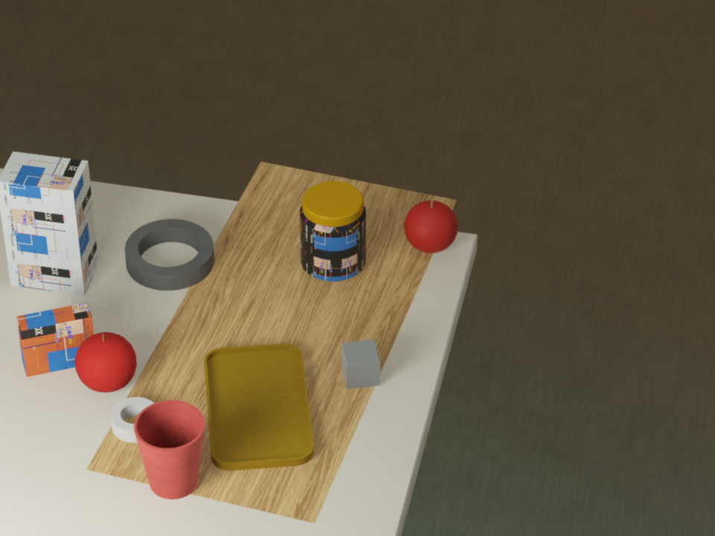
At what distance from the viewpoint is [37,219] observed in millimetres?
2455

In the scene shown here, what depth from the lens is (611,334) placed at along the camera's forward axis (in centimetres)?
351.2

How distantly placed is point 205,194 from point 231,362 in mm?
1395

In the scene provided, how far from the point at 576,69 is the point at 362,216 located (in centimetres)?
168.5

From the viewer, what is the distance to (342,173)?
3846mm

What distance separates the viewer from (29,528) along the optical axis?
2.234 meters

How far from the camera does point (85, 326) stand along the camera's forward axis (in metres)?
2.389

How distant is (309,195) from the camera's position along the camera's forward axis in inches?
98.69

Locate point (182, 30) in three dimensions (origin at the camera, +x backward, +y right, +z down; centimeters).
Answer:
(-419.8, -35.5, -48.0)

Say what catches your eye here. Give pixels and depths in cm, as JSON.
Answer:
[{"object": "box", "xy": [53, 338], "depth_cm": 238.6}, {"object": "tray", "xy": [258, 407], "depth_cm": 237.1}]

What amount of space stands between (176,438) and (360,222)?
0.382m

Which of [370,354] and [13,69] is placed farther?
[13,69]

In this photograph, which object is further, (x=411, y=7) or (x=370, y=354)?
(x=411, y=7)

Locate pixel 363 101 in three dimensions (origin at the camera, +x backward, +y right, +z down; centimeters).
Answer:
(-401.6, 1.1, -32.2)

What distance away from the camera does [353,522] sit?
2242 millimetres

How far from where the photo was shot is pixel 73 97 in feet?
13.195

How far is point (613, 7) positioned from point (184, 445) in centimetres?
229.9

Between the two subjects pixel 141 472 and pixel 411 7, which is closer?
pixel 141 472
